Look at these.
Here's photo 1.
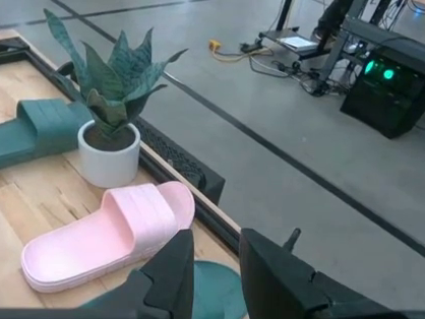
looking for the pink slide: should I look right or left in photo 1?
left
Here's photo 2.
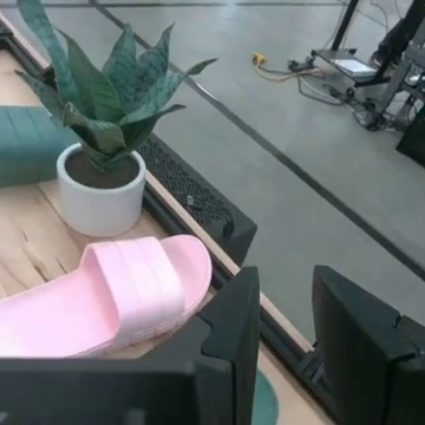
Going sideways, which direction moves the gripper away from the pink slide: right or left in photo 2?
right
